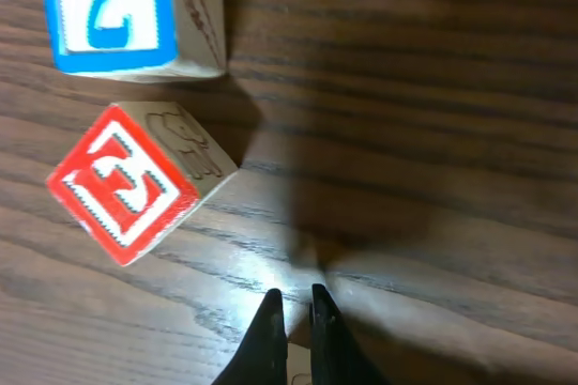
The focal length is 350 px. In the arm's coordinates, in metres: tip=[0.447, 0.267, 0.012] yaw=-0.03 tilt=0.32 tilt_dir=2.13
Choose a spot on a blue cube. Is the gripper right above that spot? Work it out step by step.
Blue cube: at (109, 31)
Spot straight below the gripper: (297, 289)
Offset right in the picture ≈ -0.035 m
Offset up in the picture ≈ 0.071 m
Picture right, in the arm's axes = (cos(yaw), sin(yaw)) = (cos(-0.03), sin(-0.03)) = (1.000, -0.030)
Picture up, in the arm's axes = (-sin(yaw), cos(yaw)) = (0.030, 1.000)
Move = offset right × picture right + offset up × picture up = -0.035 × (1.000, -0.030) + 0.071 × (0.030, 1.000) = (-0.033, 0.072) m
Target = tip + move = (0.447, 0.267) + (-0.033, 0.072) = (0.414, 0.339) m
Distance to move = √((-0.033)² + 0.072²) = 0.079 m
Lined up (within 0.02 m)? 0.079 ≥ 0.02, so no
